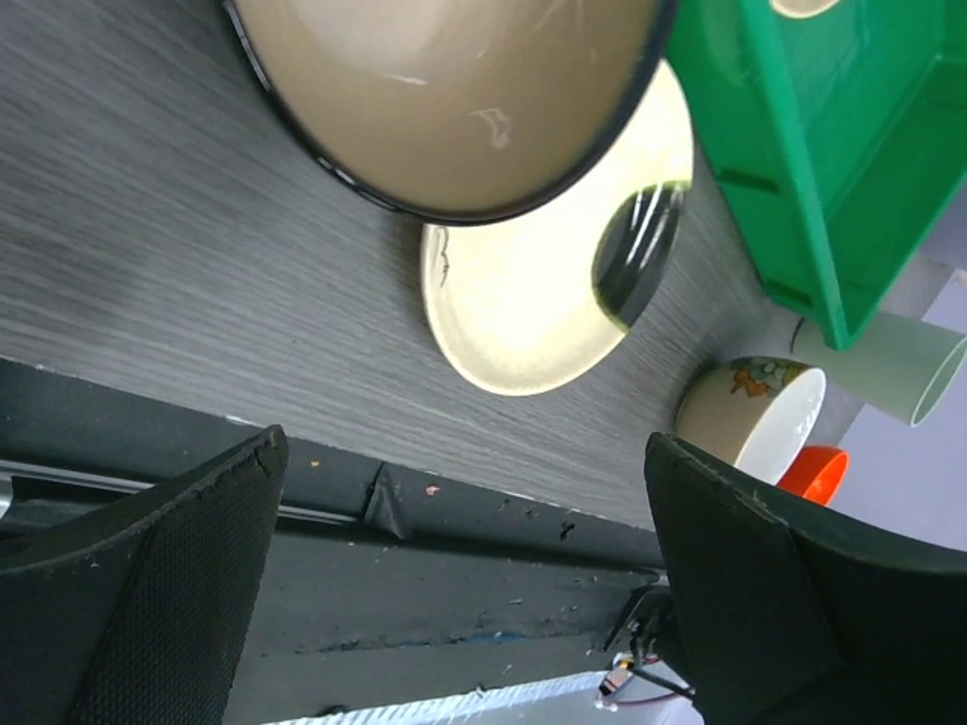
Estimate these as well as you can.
Question: Does moving the bowl at (750, 411) to the image centre require increasing its x-coordinate?
A) no
B) yes
Answer: A

Question: To get the bowl at (750, 411) centred in the shot as soon as possible, should the camera turn right or left?
A) right
B) left
Answer: A

Question: Were the green plastic bin at (831, 114) exchanged with an item placed at the very middle of the picture, in which direction, left or right, would the item be carried?
A) right
B) left
Answer: A

